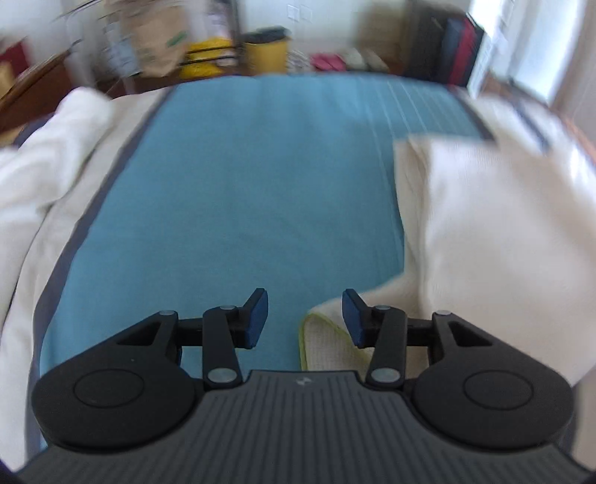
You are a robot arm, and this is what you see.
The depth of the point at column 275, row 18 is 1165 mm.
Along the camera's viewing axis, the point at column 253, row 165 is 250 mm out.
The point at column 506, row 54 is at a depth of 1581 mm.
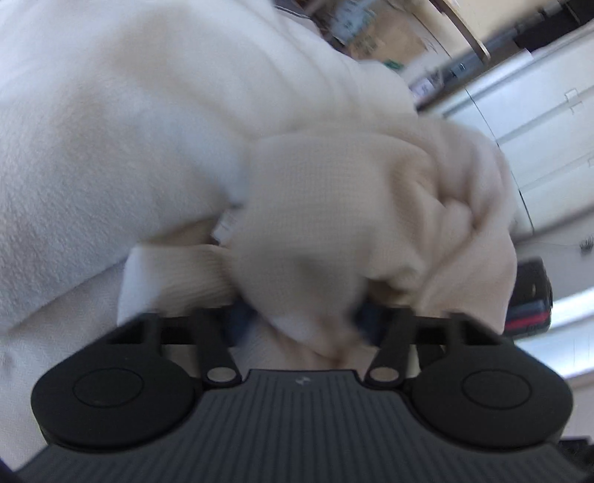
The depth of the point at column 509, row 125 is 1121 mm.
Along the camera's viewing axis, the point at column 527, row 228 is 1405 mm out.
The point at column 333, row 32 is at a depth of 1091 mm.
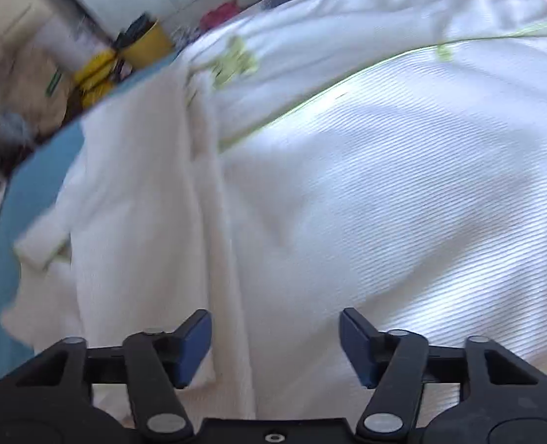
The depth of the point at column 330, row 92 is 290 mm.
Along the camera's viewing axis, the point at column 401, row 390 is 66 mm out.
The point at column 377, row 33 is at a depth of 312 mm.
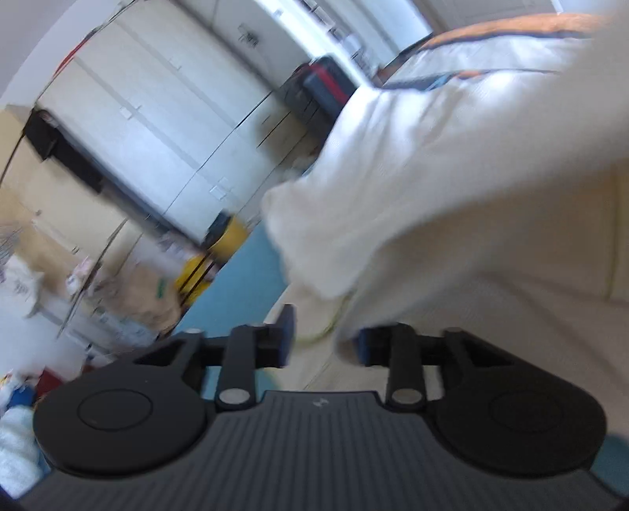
The depth of the point at column 175, row 177 is 1498 mm.
Along the camera's viewing axis, the point at column 70, row 249 is 1350 mm out.
The point at column 172, row 206 is at a depth of 1524 mm.
